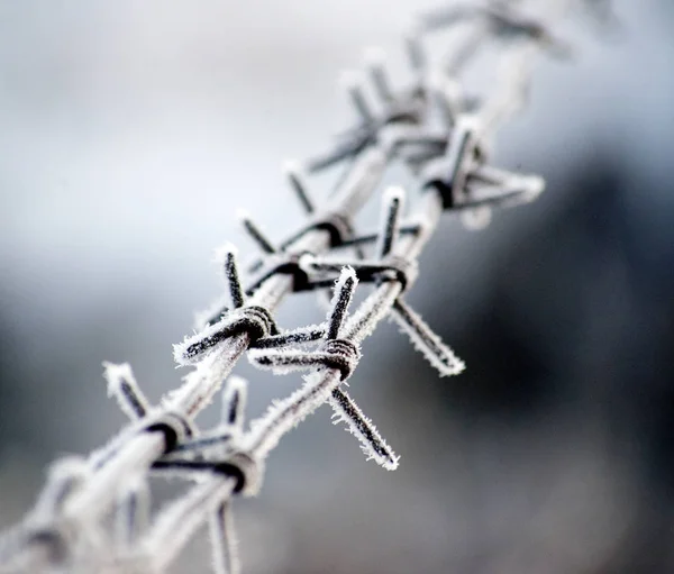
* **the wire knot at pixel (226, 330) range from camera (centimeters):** 24.0
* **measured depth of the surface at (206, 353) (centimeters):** 24.0
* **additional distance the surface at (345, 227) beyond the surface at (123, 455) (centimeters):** 10.9
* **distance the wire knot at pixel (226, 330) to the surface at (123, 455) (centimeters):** 4.6
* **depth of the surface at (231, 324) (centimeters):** 24.1
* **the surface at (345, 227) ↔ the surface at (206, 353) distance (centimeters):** 8.7
